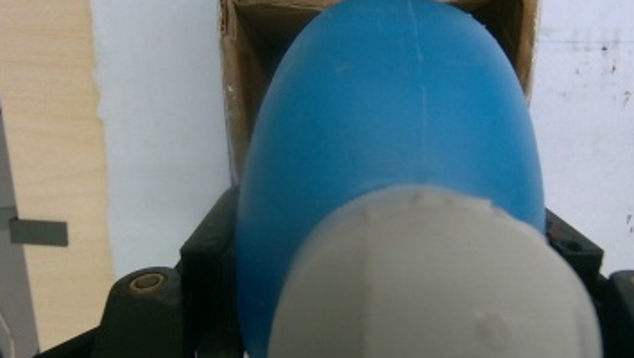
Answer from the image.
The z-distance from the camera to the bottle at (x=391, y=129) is eight centimetres.
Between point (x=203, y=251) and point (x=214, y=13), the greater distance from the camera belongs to point (x=214, y=13).
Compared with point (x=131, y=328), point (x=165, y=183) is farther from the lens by twenty-three centimetres.
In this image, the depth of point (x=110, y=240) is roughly thirty-one centimetres.
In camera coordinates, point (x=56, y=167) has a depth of thirty-two centimetres.
